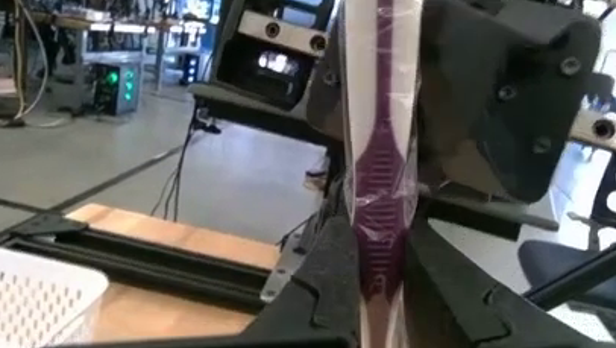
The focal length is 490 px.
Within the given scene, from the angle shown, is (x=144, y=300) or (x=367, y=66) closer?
(x=367, y=66)

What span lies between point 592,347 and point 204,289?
1.748 feet

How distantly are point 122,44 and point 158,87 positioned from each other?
587 mm

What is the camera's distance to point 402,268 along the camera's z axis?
0.092m

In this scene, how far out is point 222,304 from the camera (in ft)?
1.775

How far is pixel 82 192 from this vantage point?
9.598 feet

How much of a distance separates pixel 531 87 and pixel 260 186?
338.7 centimetres

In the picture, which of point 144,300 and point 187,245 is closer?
point 144,300

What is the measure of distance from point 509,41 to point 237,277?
1.630 feet

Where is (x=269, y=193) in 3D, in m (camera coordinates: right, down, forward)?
(-0.259, 0.132, 3.402)

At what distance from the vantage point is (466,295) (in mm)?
70

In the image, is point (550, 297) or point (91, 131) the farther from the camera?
point (91, 131)

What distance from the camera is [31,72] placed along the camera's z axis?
4222 millimetres

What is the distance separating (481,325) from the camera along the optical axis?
6.2 centimetres

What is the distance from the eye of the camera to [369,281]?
2.98 inches

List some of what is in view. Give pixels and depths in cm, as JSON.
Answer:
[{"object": "toothbrush", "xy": [380, 202], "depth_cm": 9.4}]

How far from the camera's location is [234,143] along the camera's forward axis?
173.23 inches

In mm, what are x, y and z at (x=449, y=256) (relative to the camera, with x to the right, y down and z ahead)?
(25, 14, 85)
